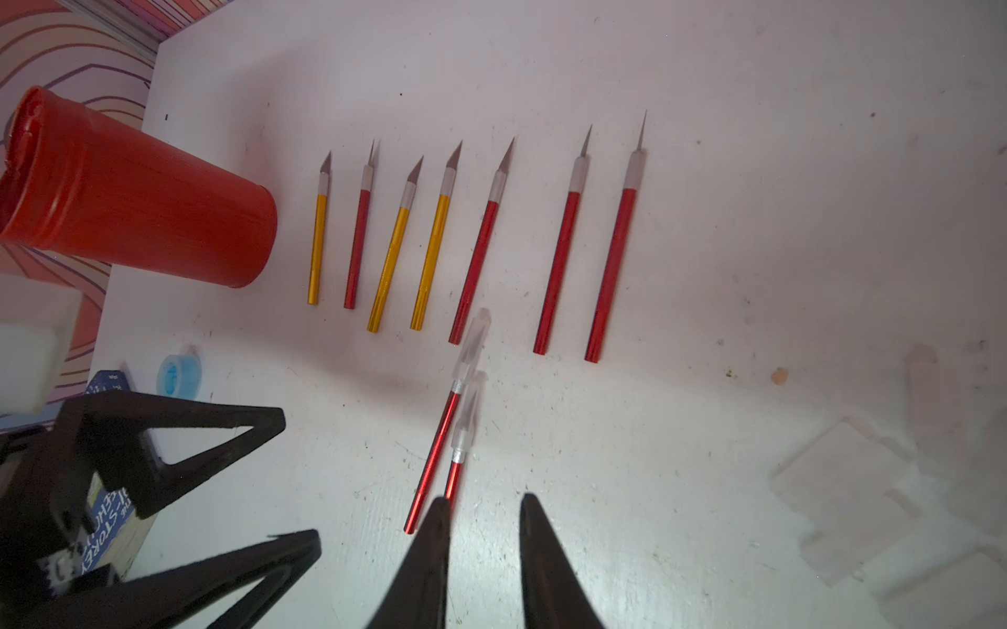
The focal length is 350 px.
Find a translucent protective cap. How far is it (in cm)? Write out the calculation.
Location: (473, 342)
Edge pixels: (461, 381), (484, 308)
Apparent size = sqrt((484 - 461)**2 + (381 - 308)**2) = 77 px
Physical size ~ 4.9 cm
Distance from the camera = focal length * physical size / apparent size = 350 * 4.9 / 77 = 22.3 cm
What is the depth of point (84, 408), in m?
0.164
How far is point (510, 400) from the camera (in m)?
0.224
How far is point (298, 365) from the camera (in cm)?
31.6
